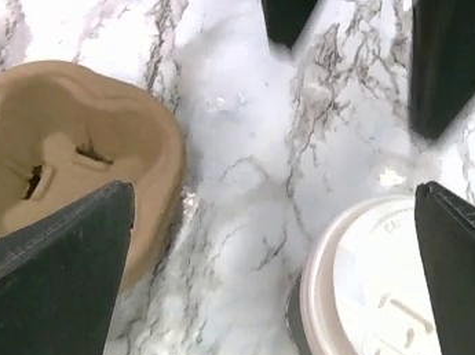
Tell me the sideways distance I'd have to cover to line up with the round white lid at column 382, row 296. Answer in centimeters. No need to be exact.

4 cm to the right or so.

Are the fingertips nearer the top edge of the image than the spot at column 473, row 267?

Yes.

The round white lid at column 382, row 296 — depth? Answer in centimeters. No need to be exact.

I'd say 21 cm.

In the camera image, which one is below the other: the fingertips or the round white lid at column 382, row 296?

In the camera image, the round white lid at column 382, row 296 is below the fingertips.

